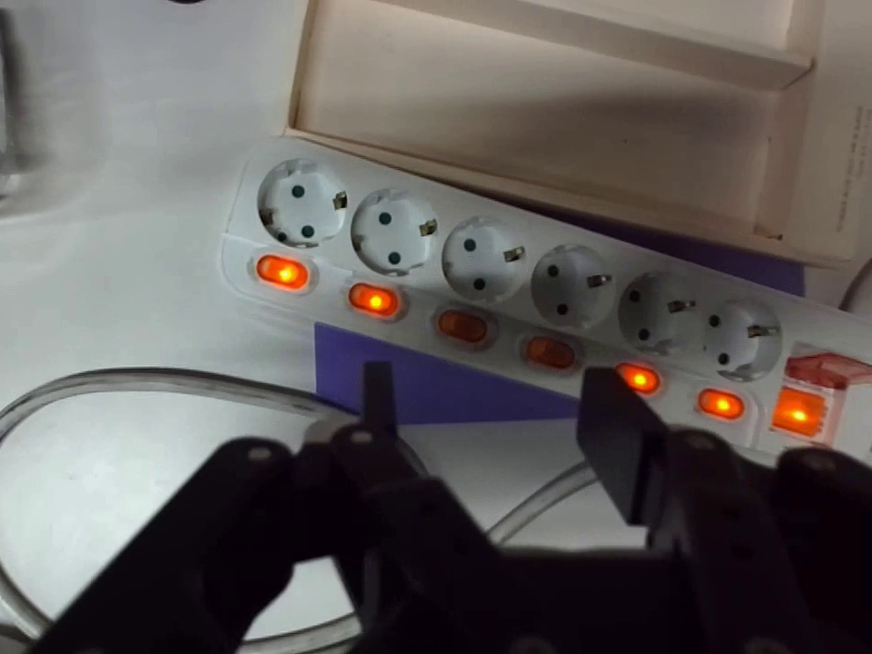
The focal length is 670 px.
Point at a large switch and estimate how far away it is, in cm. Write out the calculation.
Position in the image: (799, 411)
Edge pixels: (776, 406), (824, 419)
Span in pixels = √((824 − 776)² + (419 − 406)²) = 50 px
Real span ≈ 2.3 cm
Distance = focal length × real span ÷ span in pixels = 670 × 2.3 ÷ 50 = 30.8 cm
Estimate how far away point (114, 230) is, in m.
0.323
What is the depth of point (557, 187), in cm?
33.7
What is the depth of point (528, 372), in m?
0.294
